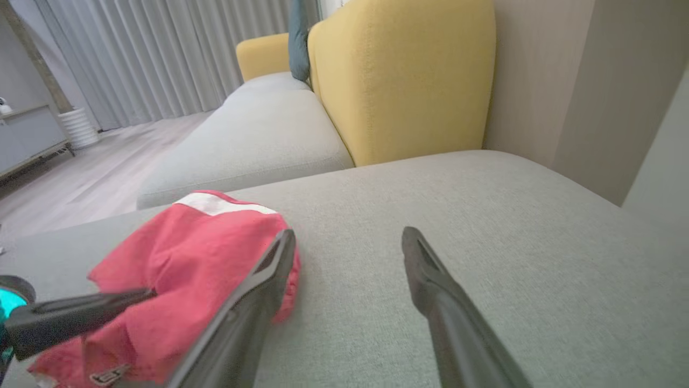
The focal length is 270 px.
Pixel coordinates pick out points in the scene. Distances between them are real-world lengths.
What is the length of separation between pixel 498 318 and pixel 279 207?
30.1 centimetres

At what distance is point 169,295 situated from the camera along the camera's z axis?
18.3 centimetres

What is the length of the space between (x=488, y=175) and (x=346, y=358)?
1.151 feet

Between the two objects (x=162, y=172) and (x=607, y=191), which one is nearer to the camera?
(x=607, y=191)

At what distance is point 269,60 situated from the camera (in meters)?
2.519

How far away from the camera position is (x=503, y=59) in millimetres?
551

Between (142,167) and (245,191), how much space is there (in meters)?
1.899

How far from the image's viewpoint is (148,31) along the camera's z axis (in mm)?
2899

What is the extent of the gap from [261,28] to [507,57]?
3.477m

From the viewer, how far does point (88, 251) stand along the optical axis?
364mm

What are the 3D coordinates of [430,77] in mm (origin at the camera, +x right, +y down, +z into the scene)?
(175, -281, 535)

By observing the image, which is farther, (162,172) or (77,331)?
(162,172)

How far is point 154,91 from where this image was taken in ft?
10.473

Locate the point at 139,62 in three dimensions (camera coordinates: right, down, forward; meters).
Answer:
(-2.440, -1.811, 3.026)

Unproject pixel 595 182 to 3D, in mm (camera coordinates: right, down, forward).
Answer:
(534, -69, 545)

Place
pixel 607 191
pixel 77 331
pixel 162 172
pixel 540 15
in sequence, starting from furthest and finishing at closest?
pixel 162 172
pixel 607 191
pixel 540 15
pixel 77 331

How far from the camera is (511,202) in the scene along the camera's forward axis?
0.342 meters

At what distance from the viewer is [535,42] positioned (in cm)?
47.1

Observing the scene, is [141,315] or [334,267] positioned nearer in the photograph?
[141,315]

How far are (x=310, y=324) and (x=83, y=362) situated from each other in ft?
0.514

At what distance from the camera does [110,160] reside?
2.136 meters

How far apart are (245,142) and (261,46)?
2.271 metres

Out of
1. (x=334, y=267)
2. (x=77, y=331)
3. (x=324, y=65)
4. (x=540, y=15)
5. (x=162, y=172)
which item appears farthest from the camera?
(x=324, y=65)
